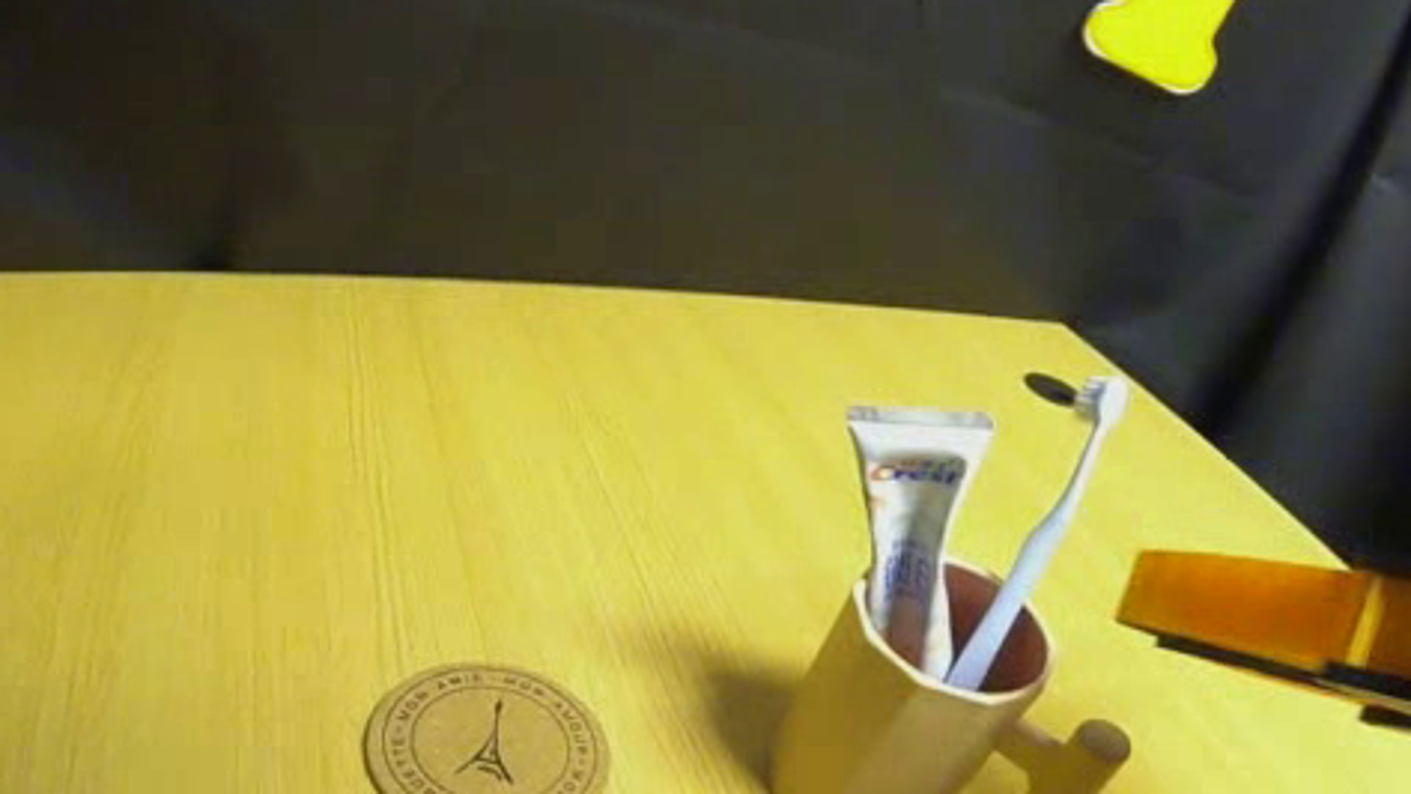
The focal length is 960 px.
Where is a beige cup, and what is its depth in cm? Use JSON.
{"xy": [890, 738], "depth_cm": 31.1}
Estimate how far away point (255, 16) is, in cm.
47.2
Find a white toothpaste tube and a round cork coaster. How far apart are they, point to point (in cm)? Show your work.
White toothpaste tube: pixel (917, 446), depth ≈ 30.5 cm
Round cork coaster: pixel (478, 738), depth ≈ 35.2 cm
Offset across the image ≈ 19.6 cm
Depth offset = 35.2 - 30.5 = 4.7 cm
Distance = √(offset across the image² + depth offset²) = √(19.6² + 4.7²) = 20.2 cm
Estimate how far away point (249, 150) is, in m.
0.548
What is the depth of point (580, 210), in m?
0.648
